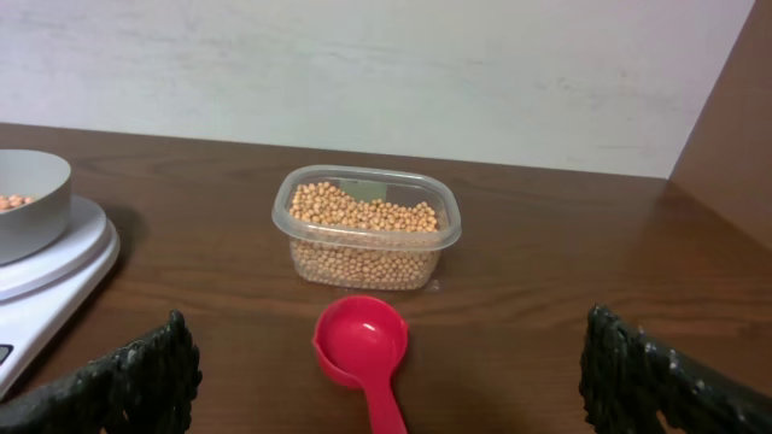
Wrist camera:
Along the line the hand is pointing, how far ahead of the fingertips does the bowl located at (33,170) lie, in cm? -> 23.7 cm
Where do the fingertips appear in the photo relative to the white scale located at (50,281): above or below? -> below
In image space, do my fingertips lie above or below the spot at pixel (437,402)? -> above
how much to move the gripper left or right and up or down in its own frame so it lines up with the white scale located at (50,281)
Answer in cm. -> left by 24.4 cm, down by 9.1 cm
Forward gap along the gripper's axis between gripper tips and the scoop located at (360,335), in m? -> 0.153 m
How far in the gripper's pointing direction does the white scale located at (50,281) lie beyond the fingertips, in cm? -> 16.4 cm
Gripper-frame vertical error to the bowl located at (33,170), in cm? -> down by 3.0 cm
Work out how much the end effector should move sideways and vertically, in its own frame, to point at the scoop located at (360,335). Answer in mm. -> left by 17 mm, down by 129 mm
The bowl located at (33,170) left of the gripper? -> yep
